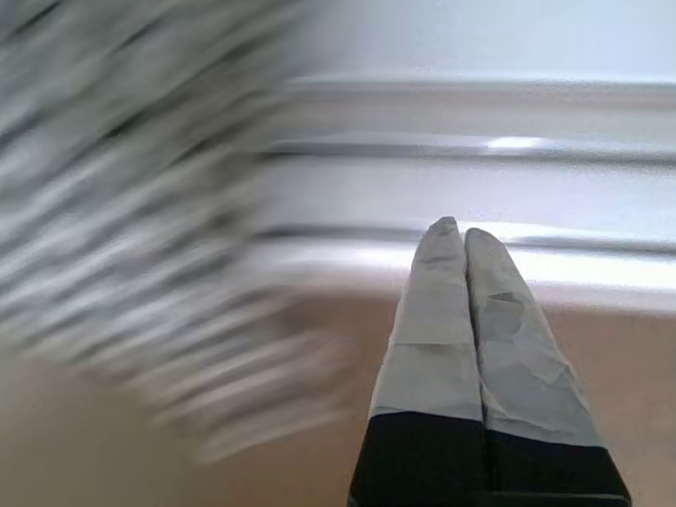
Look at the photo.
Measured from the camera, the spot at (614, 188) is 21.4 cm away.
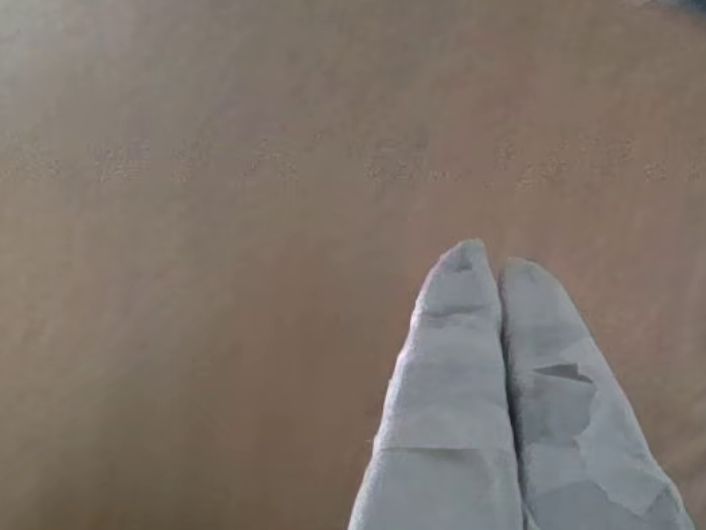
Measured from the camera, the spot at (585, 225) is 30.5 cm away.
